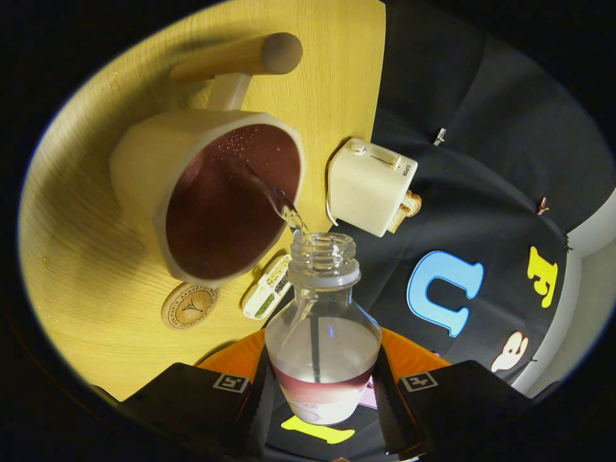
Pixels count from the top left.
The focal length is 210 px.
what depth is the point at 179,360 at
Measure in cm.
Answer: The point at 179,360 sits about 21.0 cm away.
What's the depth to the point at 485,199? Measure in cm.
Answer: About 71.1 cm.
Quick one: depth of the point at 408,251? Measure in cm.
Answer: Maybe 65.6 cm.
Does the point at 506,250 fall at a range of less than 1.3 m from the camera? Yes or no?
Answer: yes
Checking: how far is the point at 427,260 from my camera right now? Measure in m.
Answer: The camera is 0.634 m from the point at 427,260.
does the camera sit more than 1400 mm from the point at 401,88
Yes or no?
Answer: no
